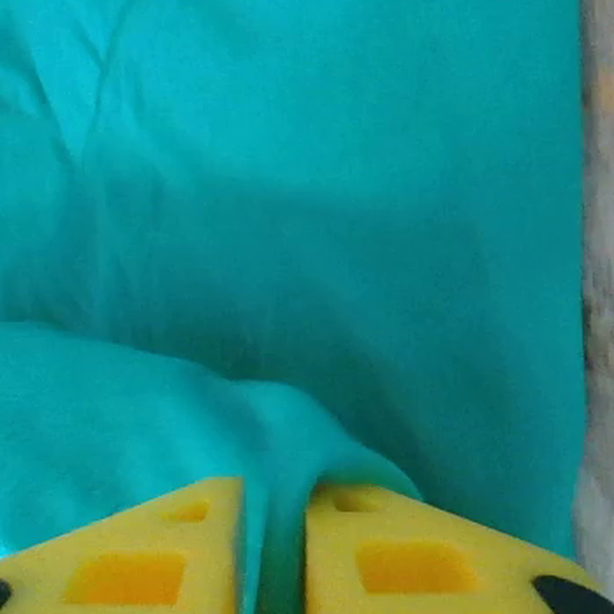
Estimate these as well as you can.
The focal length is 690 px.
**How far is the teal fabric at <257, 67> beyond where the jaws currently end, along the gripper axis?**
About 9.2 cm.

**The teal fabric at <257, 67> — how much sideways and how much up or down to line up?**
Move 0.2 cm left and 4.1 cm up to align with the teal fabric at <257, 67>.

